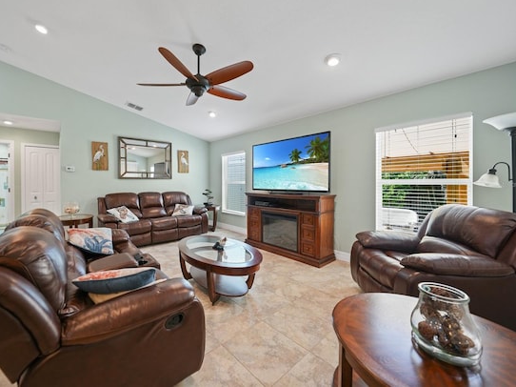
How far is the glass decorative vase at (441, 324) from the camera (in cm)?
89.4
